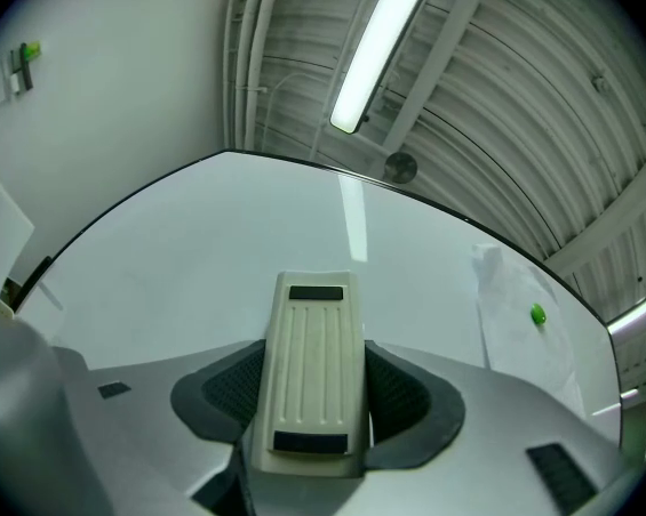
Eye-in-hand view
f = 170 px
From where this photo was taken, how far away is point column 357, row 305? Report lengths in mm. 97
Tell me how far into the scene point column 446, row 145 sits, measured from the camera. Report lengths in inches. 38.0
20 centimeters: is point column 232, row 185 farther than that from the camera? yes
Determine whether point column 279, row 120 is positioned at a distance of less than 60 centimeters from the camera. no
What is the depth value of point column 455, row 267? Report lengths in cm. 17.8
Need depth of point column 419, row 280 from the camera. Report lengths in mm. 162
